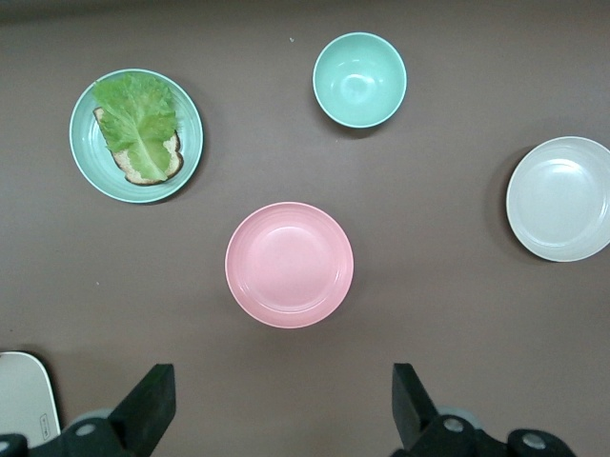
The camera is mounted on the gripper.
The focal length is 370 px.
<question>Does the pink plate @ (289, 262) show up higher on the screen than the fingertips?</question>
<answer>Yes</answer>
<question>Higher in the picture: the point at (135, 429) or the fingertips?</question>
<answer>The fingertips</answer>
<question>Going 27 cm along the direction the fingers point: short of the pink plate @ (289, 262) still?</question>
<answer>Yes</answer>
